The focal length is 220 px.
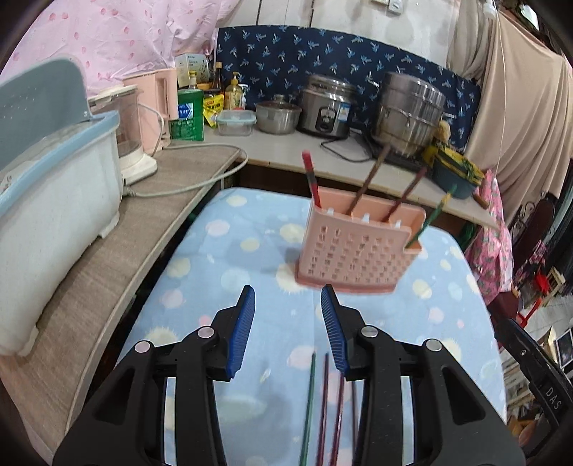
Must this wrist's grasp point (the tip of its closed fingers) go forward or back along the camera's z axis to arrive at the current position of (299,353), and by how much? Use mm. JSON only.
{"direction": "forward", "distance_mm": 137}

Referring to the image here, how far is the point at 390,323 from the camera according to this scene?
312 millimetres

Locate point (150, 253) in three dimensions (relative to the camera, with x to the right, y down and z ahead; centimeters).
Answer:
(-20.2, 3.0, 28.0)

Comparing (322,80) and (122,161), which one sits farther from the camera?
(322,80)

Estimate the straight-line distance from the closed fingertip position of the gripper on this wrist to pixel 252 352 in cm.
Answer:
18.6

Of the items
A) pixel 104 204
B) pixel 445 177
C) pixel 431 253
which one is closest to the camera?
pixel 104 204

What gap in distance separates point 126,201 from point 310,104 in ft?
2.42

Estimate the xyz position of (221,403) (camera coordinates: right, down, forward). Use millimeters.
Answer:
(-80, 208, 200)

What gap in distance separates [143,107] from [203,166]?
248mm

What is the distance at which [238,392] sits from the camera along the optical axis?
0.22 meters

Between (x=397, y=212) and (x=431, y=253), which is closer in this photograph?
(x=397, y=212)

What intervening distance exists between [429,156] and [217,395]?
1.08 meters

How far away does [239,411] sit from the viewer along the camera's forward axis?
19.6 cm

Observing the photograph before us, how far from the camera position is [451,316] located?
32.1 cm

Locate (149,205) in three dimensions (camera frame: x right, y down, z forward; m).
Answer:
(-0.261, -0.051, 0.357)

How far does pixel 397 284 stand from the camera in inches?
14.72

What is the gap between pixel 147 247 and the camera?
0.938 feet

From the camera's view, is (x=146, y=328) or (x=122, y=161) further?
(x=122, y=161)

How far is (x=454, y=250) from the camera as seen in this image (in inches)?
18.91

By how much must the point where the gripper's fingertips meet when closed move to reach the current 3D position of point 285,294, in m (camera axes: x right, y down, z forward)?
(-0.002, 0.063, 0.208)

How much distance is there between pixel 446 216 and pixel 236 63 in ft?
4.11

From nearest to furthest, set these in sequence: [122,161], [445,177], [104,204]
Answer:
[104,204]
[122,161]
[445,177]

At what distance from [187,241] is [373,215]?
335 millimetres

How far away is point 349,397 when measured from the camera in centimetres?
22.1

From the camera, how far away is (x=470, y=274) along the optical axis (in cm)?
41.4

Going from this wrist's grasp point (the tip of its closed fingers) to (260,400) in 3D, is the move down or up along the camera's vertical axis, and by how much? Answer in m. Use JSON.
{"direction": "down", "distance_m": 0.171}

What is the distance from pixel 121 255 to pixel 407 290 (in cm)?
49.5
